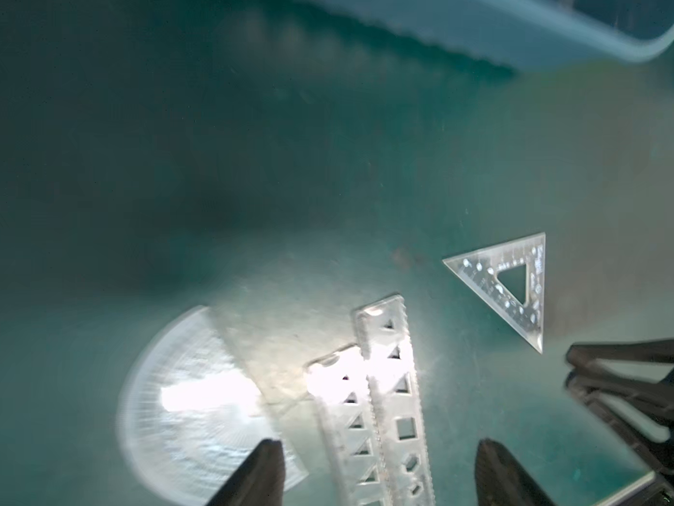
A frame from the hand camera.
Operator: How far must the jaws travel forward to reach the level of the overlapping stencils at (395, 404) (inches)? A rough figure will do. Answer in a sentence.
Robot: The along-axis distance from the fingertips to the overlapping stencils at (395, 404) works out to 3 in.
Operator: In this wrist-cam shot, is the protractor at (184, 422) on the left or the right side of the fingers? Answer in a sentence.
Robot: In this image, the protractor at (184, 422) sits on the gripper's left.
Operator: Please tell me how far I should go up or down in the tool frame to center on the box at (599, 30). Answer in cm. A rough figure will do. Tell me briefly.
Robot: Move the gripper 11 cm up.
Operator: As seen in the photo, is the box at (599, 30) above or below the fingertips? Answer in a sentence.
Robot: In the photo, the box at (599, 30) is above the fingertips.
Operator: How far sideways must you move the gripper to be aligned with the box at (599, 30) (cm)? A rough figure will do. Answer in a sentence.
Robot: Laterally, the box at (599, 30) lies away from the gripper tips by 8 cm right.
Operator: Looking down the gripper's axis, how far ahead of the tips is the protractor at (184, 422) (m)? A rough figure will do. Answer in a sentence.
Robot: Only counting the approach direction, the protractor at (184, 422) is forward of the fingertip plane by 0.04 m.
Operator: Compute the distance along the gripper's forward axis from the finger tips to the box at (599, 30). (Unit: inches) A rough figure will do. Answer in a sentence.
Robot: To be level with the box at (599, 30), the gripper must still advance 3 in.
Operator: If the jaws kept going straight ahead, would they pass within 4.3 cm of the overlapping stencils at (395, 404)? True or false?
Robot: false
